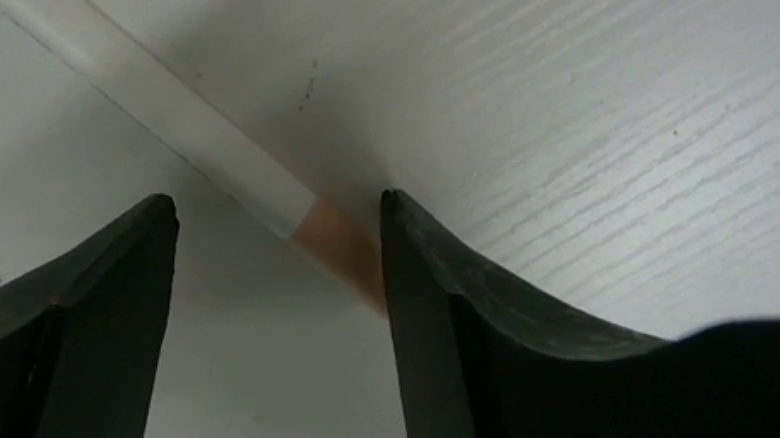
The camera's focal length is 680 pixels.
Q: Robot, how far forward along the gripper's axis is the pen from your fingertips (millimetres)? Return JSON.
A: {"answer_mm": 18}
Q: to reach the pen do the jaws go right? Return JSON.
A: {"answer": false}
